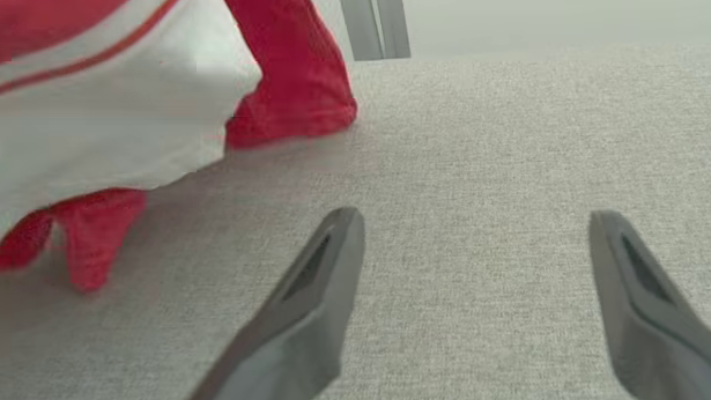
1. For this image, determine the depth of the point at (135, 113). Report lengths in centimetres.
Looks like 20.8 cm.
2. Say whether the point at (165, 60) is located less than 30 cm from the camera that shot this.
yes
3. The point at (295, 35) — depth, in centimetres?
I'd estimate 28.7 cm.
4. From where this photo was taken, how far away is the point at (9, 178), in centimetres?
About 19.7 cm.
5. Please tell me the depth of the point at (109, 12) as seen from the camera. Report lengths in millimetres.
Its depth is about 168 mm.
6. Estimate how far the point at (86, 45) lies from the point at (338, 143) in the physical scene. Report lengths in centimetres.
About 16.6 cm apart.
